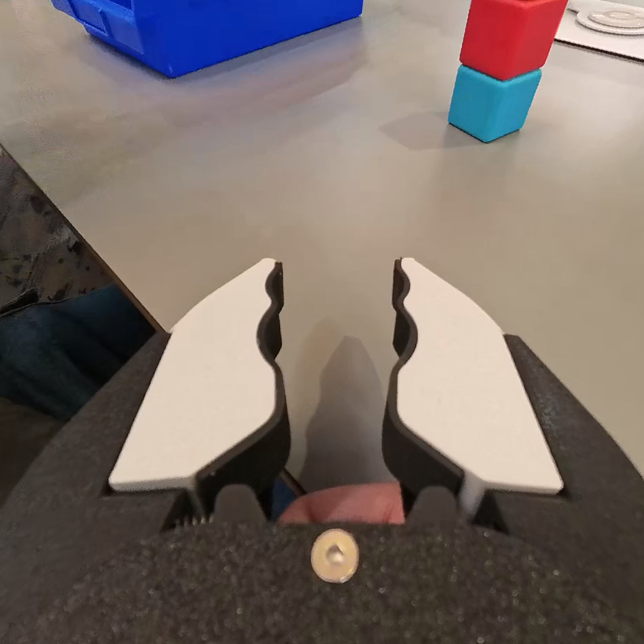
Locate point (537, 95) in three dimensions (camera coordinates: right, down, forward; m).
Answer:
(0.185, -0.197, 0.303)

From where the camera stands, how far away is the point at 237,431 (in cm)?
7.2

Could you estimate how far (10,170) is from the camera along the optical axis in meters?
0.53

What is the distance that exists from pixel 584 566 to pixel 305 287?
15.4 cm

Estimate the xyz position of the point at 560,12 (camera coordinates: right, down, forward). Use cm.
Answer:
(14.4, -18.9, 20.8)

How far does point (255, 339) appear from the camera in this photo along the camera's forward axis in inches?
3.61

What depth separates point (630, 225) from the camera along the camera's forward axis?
0.21 meters

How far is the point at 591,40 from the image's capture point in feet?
1.19

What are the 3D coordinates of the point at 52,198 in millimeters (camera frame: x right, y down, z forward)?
(-169, -80, 243)

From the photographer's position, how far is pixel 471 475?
64 millimetres

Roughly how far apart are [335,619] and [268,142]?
11.22 inches

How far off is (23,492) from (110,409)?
17mm

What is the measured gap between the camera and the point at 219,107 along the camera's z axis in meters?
0.31

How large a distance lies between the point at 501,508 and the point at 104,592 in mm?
54

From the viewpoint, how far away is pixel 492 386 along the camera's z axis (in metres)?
0.08

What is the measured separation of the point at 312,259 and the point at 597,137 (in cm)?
23.9

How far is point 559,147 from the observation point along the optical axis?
255mm
